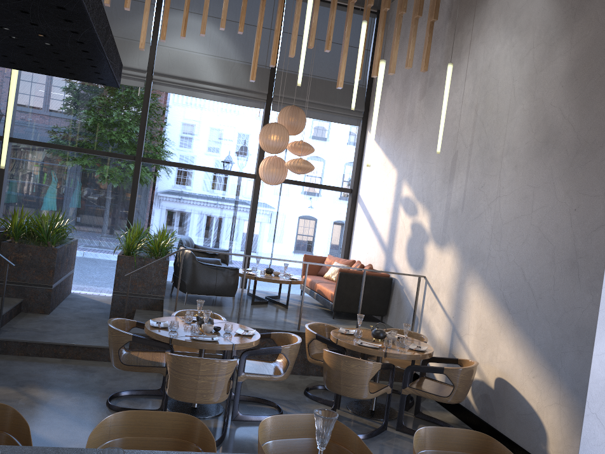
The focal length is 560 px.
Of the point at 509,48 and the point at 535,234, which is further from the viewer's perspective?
the point at 509,48

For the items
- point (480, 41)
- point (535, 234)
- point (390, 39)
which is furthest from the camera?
point (390, 39)

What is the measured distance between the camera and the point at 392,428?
557cm

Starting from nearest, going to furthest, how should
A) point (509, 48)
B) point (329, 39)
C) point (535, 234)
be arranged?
point (535, 234)
point (509, 48)
point (329, 39)

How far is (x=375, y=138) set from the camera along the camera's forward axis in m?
9.87

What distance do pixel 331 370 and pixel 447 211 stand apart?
9.29ft

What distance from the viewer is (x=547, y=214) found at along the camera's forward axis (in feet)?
17.0

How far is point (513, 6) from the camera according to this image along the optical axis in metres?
6.18

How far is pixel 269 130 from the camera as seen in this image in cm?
844

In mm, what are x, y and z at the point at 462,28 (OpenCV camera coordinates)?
(2060, -2560, 7255)

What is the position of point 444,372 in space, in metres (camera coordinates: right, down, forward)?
(1.34, 1.37, 5.35)

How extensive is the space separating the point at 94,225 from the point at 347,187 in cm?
455

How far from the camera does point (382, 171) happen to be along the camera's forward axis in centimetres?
935

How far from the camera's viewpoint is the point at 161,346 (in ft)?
16.5

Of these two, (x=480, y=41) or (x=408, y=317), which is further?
(x=408, y=317)

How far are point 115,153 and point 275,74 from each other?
3082 millimetres

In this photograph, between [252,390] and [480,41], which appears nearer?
[252,390]

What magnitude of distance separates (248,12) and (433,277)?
5.74 meters

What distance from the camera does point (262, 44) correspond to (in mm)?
9881

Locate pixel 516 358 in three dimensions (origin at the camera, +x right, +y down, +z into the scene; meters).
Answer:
(2.03, 1.25, 5.36)

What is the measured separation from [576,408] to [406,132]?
499cm

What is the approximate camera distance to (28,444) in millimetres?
2127

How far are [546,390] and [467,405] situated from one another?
129 centimetres
